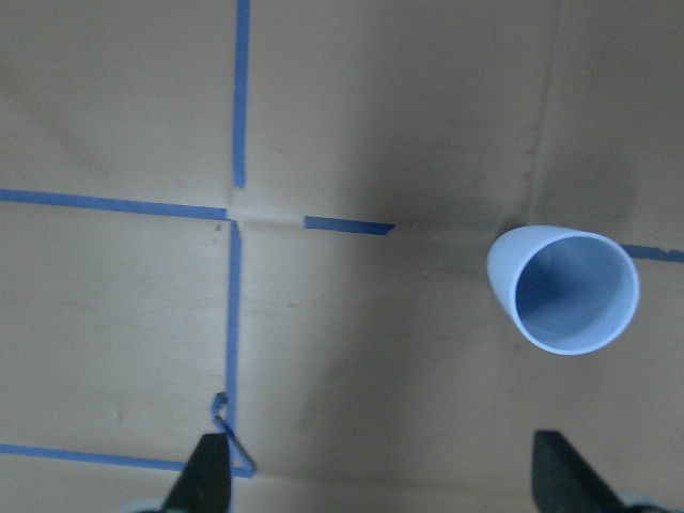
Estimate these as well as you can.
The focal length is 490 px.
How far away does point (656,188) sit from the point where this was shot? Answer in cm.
39.4 centimetres

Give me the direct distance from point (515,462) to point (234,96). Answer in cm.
40.0 centimetres

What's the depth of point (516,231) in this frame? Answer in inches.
14.8 inches

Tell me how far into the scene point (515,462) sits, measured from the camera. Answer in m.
0.448 metres

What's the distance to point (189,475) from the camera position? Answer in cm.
11.9 centimetres

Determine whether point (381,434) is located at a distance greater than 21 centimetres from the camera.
yes

